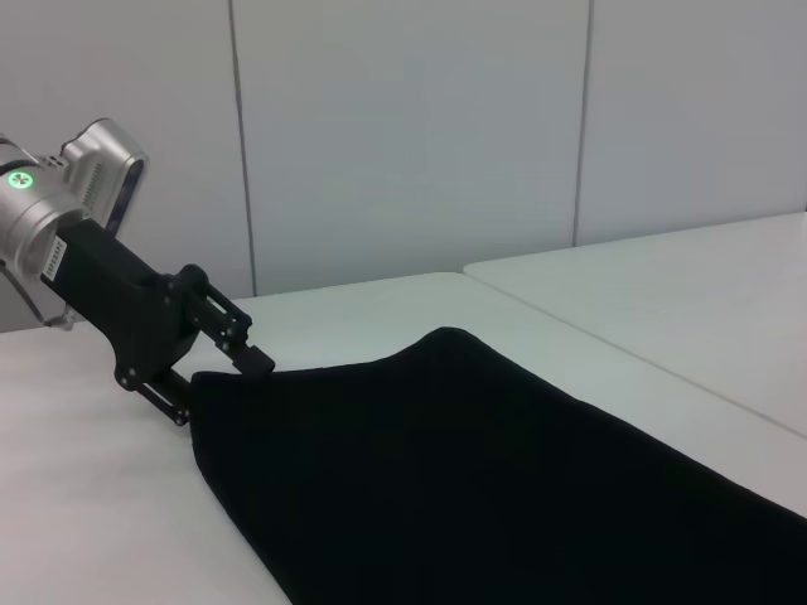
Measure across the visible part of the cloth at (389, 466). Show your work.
Physical span ≈ 28.8 cm
Edge pixels: (199, 466), (704, 466)
Span in the image = 704 - 199 = 505 px
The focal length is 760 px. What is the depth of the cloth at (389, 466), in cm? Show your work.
Distance = focal length · physical span / span in the image = 760 · 28.8 / 505 = 43.3 cm
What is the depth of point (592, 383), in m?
0.554
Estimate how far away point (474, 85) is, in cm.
84.3
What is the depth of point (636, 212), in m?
0.979
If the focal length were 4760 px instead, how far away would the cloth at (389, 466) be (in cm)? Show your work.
Distance = focal length · physical span / span in the image = 4760 · 28.8 / 505 = 271.5 cm
